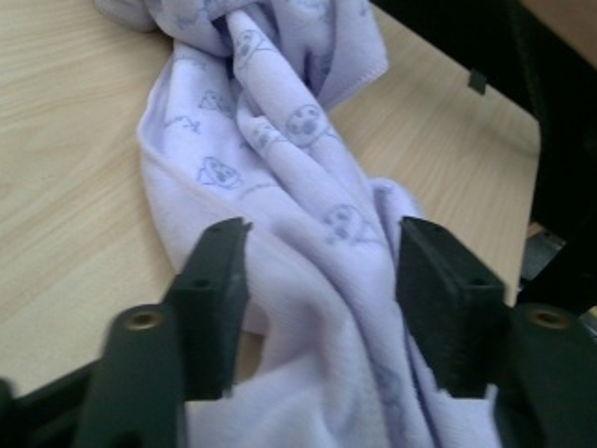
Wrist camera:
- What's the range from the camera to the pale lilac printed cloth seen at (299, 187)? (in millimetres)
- 183 millimetres
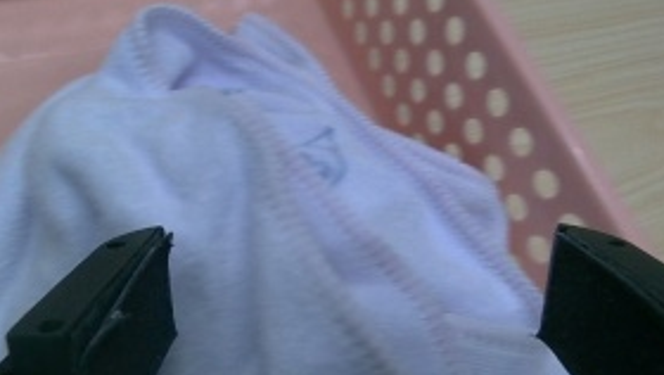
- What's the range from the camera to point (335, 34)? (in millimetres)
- 256 millimetres
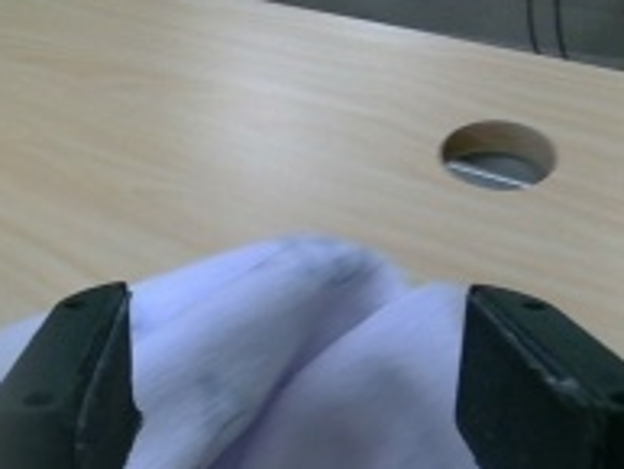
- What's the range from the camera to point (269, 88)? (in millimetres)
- 383 millimetres
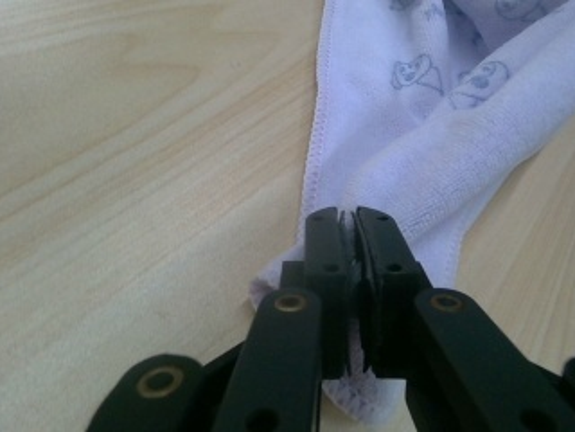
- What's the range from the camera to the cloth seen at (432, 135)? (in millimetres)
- 139 millimetres
